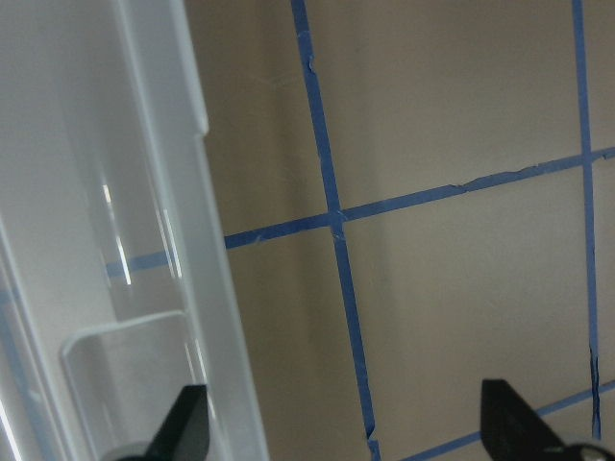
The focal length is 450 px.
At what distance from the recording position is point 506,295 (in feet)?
1.317

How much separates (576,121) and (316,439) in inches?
13.90

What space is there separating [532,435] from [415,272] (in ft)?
0.869

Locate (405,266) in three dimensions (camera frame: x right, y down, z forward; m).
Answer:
(0.079, 0.030, 0.370)

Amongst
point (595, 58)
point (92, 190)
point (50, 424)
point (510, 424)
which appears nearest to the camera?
point (510, 424)

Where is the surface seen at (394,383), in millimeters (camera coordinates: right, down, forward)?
(74, 134, 390)

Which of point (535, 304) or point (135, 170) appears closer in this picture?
point (135, 170)

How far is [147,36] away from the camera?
11.43 inches

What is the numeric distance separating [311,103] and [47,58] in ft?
0.568

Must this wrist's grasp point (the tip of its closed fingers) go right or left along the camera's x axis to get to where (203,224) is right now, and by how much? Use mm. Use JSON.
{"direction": "left", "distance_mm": 88}

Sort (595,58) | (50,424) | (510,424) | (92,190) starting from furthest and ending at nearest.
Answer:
(595,58) > (50,424) > (92,190) > (510,424)

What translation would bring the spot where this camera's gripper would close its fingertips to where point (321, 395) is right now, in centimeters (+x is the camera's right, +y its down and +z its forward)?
(-0.2, 8.0, 21.4)

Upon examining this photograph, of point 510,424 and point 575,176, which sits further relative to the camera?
point 575,176

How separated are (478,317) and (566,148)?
16.6 centimetres

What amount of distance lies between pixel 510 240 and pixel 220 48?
28.5cm

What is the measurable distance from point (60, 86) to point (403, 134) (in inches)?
9.48

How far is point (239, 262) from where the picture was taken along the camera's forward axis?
335 millimetres

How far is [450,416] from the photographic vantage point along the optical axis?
1.351 ft

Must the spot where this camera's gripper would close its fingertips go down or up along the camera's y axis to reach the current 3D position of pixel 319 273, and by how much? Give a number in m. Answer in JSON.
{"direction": "up", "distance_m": 0.024}

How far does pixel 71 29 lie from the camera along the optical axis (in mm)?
279

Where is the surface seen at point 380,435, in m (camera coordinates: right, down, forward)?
(0.063, 0.182, 0.397)

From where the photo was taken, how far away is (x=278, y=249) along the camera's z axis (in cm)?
34.0

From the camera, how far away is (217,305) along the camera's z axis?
33.7 cm

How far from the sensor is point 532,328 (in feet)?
1.366

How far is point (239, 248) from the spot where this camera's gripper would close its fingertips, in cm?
18.9

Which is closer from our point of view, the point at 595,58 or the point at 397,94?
the point at 397,94

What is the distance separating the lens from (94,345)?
320mm
